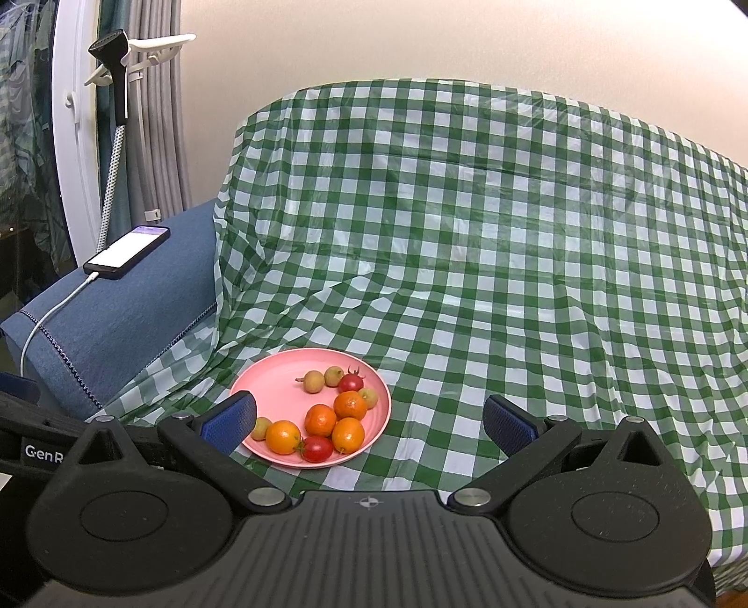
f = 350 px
Hooking the phone and towing it leftward across the picture would take it which way, away from the centre or toward the centre? Return JSON. -> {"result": "away from the centre"}
If a robot asked for the rightmost of the oranges and the phone picked the oranges, did it make a mistake? Return JSON. -> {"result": "no"}
In a NumPy image array indexed as img[row, col] with row 0 at the top, is the row index of the oranges larger than that of the phone? Return JSON. -> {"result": "yes"}
